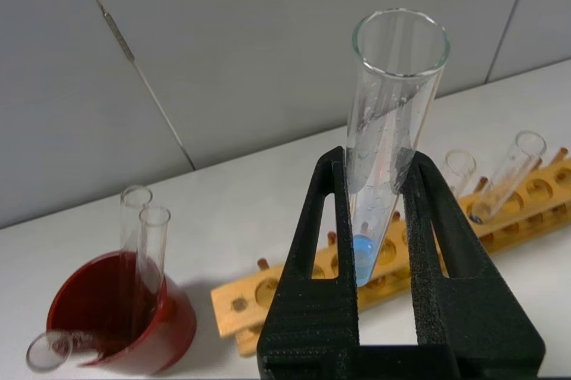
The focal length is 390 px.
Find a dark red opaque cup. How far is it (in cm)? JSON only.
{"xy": [86, 307], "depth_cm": 29.4}
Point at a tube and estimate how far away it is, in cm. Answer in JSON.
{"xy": [528, 148], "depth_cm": 22.8}
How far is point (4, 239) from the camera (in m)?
0.405
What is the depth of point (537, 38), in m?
0.488
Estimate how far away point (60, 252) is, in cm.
39.4
